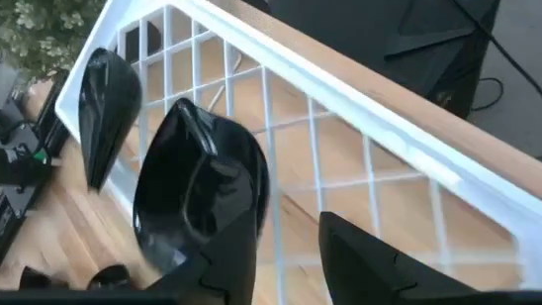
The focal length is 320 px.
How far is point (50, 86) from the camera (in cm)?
49.9
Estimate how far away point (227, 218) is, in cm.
15.7
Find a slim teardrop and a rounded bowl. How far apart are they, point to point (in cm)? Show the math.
Slim teardrop: at (103, 106), depth ≈ 20.4 cm
Rounded bowl: at (200, 182), depth ≈ 16.5 cm
Gap across the image ≈ 8.3 cm
Depth gap = 20.4 - 16.5 = 3.9 cm
Distance = √(gap across the image² + depth gap²) = √(8.3² + 3.9²) = 9.2 cm
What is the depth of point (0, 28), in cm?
28.3
